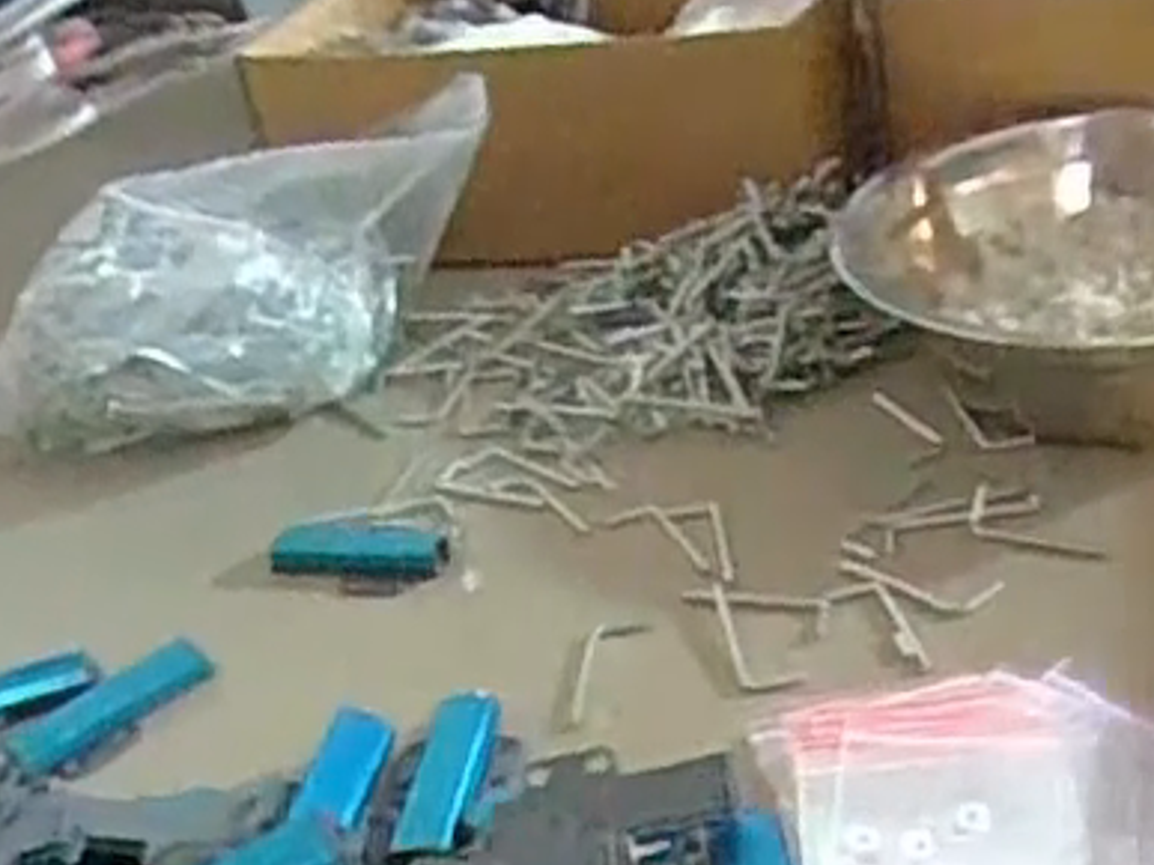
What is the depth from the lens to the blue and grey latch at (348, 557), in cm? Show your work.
Edges: (270, 546), (450, 558)
Physical size across the view ≈ 7.3 cm
Size in pixels = √((450 − 270)² + (558 − 546)²) = 180 px
Focal length ≈ 1760 px
Distance from the camera = focal length × physical size ÷ size in pixels = 1760 × 7.3 ÷ 180 = 71.4 cm
